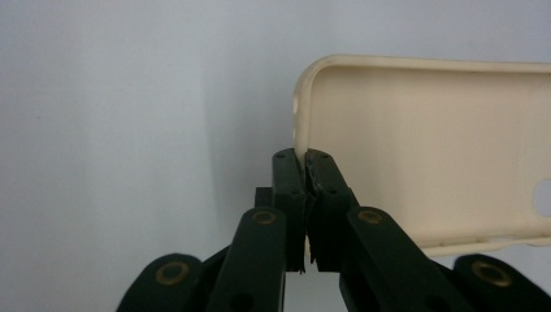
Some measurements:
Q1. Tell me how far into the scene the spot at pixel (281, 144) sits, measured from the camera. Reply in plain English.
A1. The spot at pixel (281, 144) sits 16.2 centimeters from the camera.

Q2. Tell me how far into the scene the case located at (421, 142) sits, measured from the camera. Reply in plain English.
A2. The case located at (421, 142) sits 10.4 centimeters from the camera.

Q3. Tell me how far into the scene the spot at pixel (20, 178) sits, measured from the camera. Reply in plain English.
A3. The spot at pixel (20, 178) sits 12.8 centimeters from the camera.

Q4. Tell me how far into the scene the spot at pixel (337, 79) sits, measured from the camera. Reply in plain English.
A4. The spot at pixel (337, 79) sits 9.3 centimeters from the camera.

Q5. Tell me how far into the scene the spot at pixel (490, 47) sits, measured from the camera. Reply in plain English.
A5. The spot at pixel (490, 47) sits 21.1 centimeters from the camera.

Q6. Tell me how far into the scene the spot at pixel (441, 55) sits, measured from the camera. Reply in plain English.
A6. The spot at pixel (441, 55) sits 19.9 centimeters from the camera.

